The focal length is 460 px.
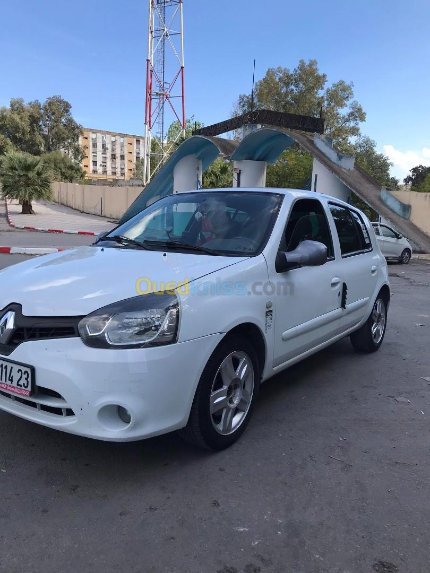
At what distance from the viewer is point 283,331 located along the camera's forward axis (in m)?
3.20

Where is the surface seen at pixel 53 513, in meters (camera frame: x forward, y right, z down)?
(2.22, -0.78, 1.09)

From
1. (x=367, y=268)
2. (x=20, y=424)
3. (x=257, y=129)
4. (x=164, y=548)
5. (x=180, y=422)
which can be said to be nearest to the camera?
(x=164, y=548)

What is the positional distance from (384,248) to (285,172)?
16828mm

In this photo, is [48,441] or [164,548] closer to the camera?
[164,548]

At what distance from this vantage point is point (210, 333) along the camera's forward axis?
8.26 ft

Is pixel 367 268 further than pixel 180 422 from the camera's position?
Yes

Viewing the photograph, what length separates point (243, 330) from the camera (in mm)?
2867

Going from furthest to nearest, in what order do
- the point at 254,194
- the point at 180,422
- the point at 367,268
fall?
1. the point at 367,268
2. the point at 254,194
3. the point at 180,422

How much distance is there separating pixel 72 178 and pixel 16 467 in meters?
63.5

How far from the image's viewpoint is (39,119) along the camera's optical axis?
204 ft

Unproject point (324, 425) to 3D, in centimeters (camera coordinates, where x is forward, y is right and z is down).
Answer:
(328, 78, 98)

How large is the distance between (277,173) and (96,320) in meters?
30.2

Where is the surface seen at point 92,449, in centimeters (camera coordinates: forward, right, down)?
(283, -75, 100)

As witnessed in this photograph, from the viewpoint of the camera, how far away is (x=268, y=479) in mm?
2578

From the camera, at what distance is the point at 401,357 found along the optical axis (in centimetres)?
493

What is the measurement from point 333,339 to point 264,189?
57.1 inches

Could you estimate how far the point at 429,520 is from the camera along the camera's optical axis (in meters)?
2.28

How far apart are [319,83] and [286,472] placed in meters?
47.7

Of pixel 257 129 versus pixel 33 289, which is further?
pixel 257 129

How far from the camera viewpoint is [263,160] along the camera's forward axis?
68.2 ft

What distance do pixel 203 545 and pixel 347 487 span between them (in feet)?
3.03
